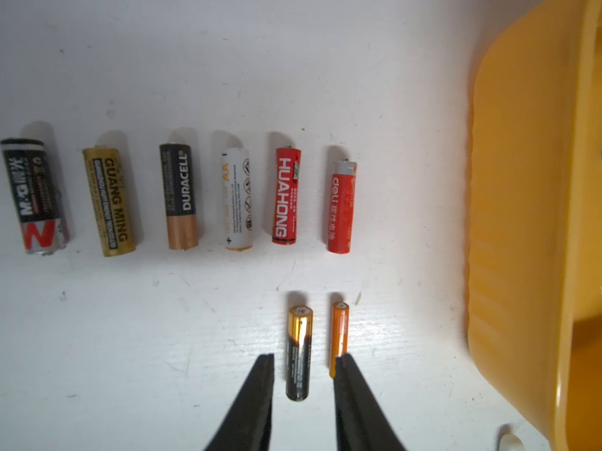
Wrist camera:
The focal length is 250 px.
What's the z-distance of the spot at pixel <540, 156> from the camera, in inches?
The spot at pixel <540, 156> sits about 4.3 inches away.
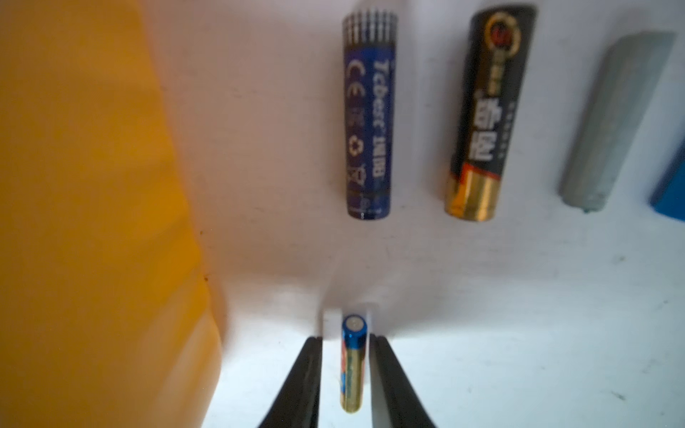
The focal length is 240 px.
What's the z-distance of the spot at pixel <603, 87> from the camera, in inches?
The spot at pixel <603, 87> sits about 2.6 inches away.
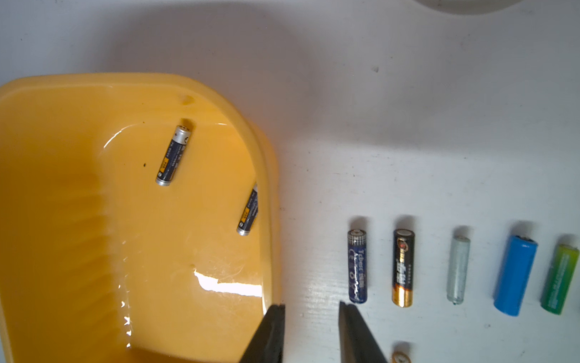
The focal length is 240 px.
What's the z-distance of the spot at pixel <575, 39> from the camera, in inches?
The spot at pixel <575, 39> sits about 5.1 inches away.
